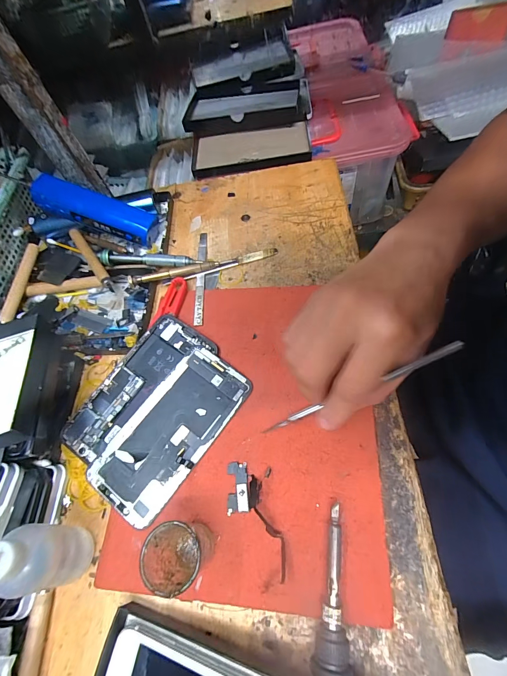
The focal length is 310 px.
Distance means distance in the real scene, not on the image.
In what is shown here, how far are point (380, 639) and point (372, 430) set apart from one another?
4.96 inches

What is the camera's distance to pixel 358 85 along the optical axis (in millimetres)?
496

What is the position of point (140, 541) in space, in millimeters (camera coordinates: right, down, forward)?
(-83, 150, 229)

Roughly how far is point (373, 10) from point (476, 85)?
0.181 meters

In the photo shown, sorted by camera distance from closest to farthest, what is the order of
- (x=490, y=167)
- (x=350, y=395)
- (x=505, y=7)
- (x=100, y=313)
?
(x=350, y=395) → (x=490, y=167) → (x=100, y=313) → (x=505, y=7)

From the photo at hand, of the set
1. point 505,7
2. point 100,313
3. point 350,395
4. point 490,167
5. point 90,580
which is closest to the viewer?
point 350,395

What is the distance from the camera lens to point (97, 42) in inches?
24.14

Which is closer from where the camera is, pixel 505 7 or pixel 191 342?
pixel 191 342

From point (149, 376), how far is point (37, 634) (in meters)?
0.187

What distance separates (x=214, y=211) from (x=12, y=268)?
0.239 metres

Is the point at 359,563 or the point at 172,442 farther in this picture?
the point at 172,442

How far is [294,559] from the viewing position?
0.695 feet

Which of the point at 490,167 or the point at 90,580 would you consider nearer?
the point at 90,580

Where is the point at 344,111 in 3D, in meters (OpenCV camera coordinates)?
(0.141, -0.352, 0.482)

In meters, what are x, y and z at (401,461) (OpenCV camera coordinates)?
(0.111, 0.093, 0.233)

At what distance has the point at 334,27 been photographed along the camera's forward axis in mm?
582

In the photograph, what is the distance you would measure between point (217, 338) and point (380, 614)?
9.10 inches

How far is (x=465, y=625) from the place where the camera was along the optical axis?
0.279 metres

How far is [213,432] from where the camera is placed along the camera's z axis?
0.841 feet

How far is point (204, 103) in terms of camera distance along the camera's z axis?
1.692 ft

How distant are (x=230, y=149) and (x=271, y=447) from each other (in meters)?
0.455

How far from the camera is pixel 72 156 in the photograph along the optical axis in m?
0.345

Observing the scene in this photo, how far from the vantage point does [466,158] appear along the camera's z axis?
287mm
